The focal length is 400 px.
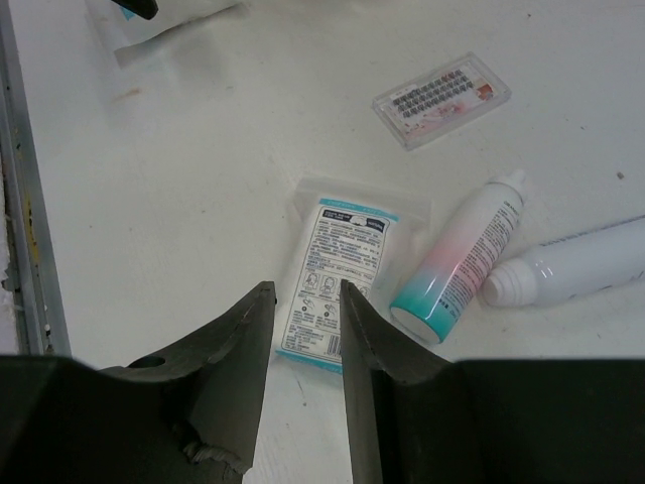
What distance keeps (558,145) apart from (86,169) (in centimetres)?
44.5

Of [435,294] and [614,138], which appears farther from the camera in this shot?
[614,138]

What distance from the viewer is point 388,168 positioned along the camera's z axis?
0.357m

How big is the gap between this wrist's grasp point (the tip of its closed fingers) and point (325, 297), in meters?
0.122

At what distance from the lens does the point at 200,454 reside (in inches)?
2.61

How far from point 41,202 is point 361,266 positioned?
30.9cm

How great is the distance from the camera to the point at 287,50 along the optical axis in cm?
42.2

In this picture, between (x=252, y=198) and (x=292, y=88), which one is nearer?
(x=252, y=198)

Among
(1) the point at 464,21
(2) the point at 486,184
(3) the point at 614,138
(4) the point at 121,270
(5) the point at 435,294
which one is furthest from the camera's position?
(1) the point at 464,21

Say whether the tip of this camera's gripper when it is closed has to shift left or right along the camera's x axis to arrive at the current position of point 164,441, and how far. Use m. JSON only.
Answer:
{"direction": "left", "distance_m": 0.016}

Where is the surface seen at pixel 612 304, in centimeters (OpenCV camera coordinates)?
(22.2, 4.3, 30.0)

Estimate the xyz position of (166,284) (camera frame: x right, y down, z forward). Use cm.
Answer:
(-13.0, 3.1, 32.7)

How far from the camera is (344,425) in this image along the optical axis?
0.278 metres

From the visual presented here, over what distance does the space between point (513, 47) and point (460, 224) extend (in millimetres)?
242

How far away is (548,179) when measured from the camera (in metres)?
0.344

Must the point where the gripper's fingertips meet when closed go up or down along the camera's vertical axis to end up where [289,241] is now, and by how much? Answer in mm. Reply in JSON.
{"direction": "up", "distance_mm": 22}

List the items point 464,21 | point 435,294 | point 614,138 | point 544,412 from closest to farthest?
point 544,412 < point 435,294 < point 614,138 < point 464,21

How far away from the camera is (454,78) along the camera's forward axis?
39.5 centimetres

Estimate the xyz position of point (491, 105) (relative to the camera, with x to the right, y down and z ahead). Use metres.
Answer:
(0.163, -0.138, 0.379)

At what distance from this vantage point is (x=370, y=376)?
0.215 ft

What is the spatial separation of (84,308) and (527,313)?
1.164 ft

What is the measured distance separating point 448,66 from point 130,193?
13.30 inches

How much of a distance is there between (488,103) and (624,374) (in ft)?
1.316

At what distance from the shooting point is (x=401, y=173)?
35.5cm

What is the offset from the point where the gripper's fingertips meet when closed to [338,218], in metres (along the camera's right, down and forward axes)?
(0.018, -0.038, 0.144)

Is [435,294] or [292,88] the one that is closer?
[435,294]

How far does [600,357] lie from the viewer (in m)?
0.286
